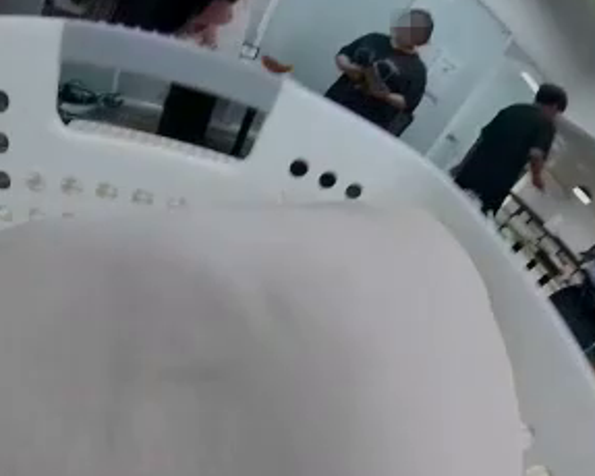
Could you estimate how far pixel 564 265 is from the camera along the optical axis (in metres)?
2.264

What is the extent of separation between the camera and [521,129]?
1.918 metres

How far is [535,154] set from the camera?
1.869 m

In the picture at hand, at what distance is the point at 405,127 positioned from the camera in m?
3.181

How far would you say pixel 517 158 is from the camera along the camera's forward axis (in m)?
1.975

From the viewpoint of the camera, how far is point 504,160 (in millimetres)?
2016
